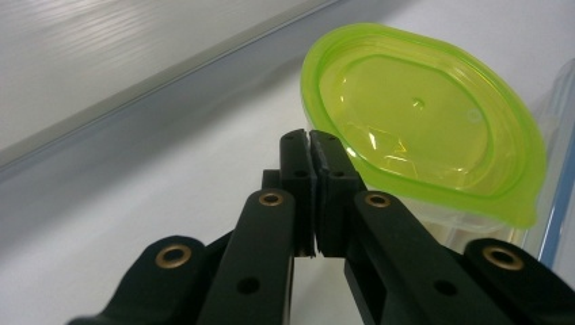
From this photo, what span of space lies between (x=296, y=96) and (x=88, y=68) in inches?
4.88

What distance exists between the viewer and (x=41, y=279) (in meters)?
0.128

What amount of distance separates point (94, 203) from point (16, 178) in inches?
1.62

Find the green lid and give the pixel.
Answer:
(421, 133)

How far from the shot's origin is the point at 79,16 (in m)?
0.184

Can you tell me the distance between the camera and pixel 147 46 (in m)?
0.181

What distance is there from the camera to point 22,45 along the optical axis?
0.168m

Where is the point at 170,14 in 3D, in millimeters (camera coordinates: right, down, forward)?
(-79, -100, 197)

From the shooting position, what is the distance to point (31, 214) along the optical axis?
140 mm

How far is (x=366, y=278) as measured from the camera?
74 millimetres

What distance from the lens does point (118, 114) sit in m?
0.172

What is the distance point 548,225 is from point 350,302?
0.140 m

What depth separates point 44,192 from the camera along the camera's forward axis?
0.476 ft

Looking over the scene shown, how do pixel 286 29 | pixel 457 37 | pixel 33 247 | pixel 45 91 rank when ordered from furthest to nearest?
pixel 457 37, pixel 286 29, pixel 45 91, pixel 33 247

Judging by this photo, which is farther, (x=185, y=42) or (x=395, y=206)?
(x=185, y=42)

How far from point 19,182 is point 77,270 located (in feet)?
0.187

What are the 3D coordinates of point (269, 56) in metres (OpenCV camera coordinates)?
(-0.013, -0.077, 0.212)

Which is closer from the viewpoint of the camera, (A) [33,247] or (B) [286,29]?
(A) [33,247]
